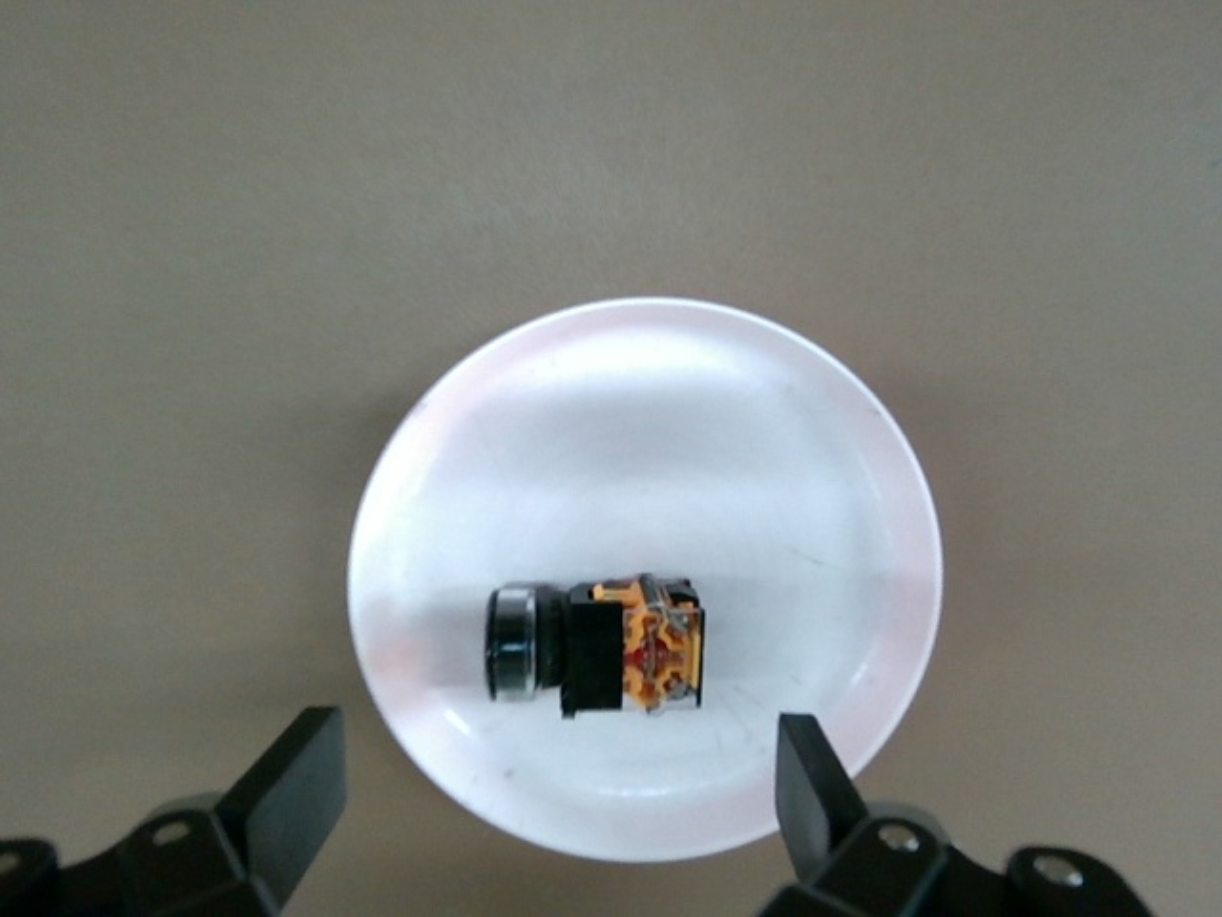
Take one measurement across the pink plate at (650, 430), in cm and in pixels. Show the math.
Real size: about 18.4 cm
Edge pixels: (402, 744), (886, 411)
Size in pixels = sqrt((886 - 402)^2 + (744 - 411)^2) = 587 px
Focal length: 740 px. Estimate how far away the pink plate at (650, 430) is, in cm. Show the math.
Depth = focal length * real size / size in pixels = 740 * 18.4 / 587 = 23.2 cm
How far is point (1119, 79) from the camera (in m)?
0.224
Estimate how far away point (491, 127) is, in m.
0.219
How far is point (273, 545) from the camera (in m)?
0.241
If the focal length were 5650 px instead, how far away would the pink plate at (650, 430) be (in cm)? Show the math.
Depth = focal length * real size / size in pixels = 5650 * 18.4 / 587 = 177.1 cm
